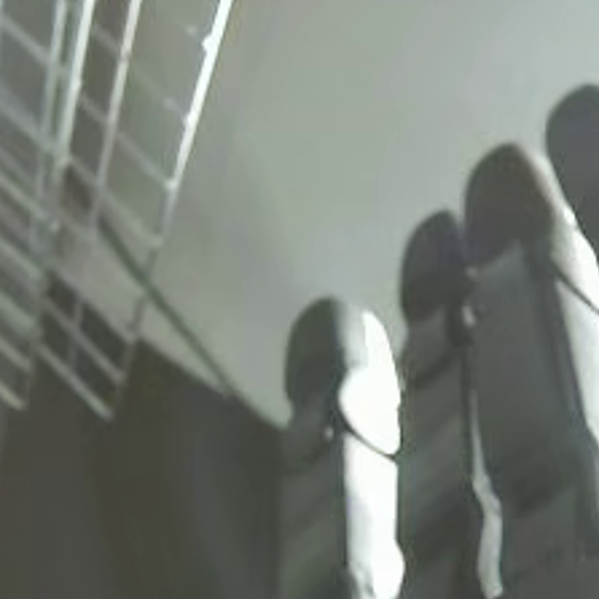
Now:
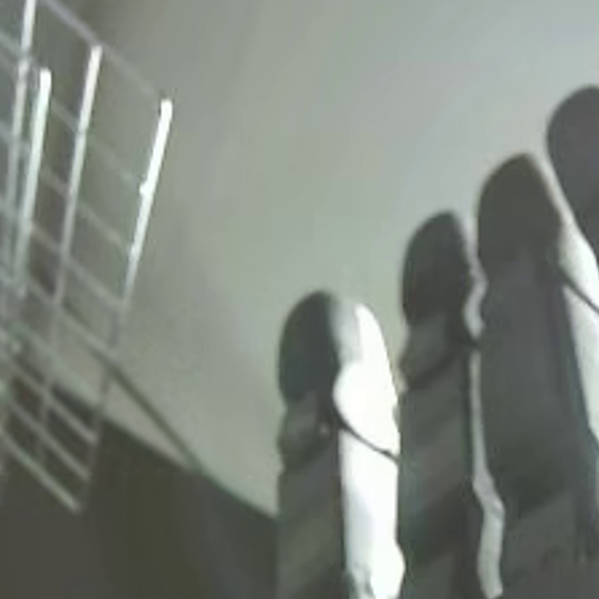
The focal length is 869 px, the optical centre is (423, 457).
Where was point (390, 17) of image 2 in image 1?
out of view
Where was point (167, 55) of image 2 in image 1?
out of view
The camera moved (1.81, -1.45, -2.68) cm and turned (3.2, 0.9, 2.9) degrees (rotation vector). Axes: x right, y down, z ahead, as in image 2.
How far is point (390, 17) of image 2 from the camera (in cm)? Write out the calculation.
Match in image 1: out of view, so can't triangulate
Depth ≈ 39.5 cm
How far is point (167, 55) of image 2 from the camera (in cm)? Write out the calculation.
Match in image 1: out of view, so can't triangulate
Depth ≈ 44.2 cm
